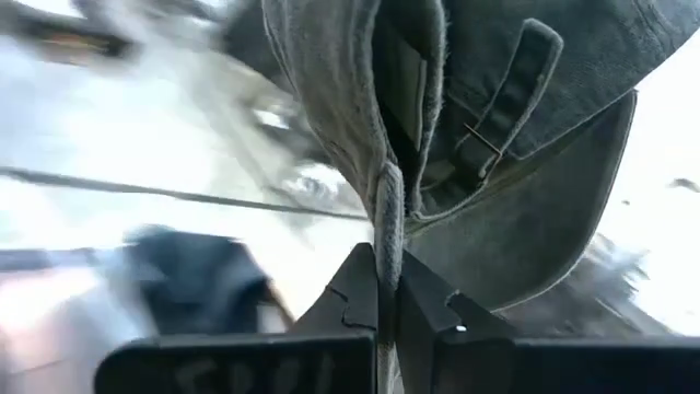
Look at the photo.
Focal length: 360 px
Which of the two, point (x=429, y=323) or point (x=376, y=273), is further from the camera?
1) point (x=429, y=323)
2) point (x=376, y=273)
2) point (x=376, y=273)
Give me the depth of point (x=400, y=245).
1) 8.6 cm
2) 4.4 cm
1) 8.6 cm
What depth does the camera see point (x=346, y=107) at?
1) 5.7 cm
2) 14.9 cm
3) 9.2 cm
3) 9.2 cm
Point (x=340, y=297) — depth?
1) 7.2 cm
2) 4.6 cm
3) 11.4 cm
1) 7.2 cm
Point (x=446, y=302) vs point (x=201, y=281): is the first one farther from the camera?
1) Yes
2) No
2) No
